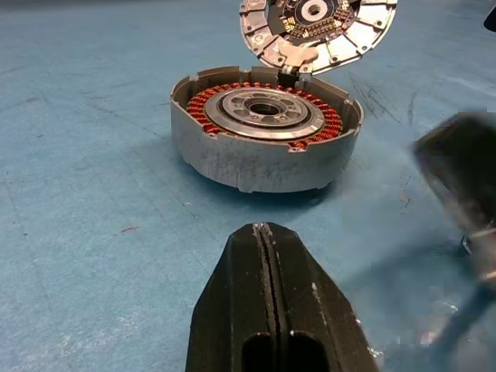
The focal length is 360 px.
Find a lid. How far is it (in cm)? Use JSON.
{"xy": [311, 21], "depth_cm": 21.7}
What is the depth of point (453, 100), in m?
0.266
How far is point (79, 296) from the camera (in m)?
0.126
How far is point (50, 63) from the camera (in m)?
0.271
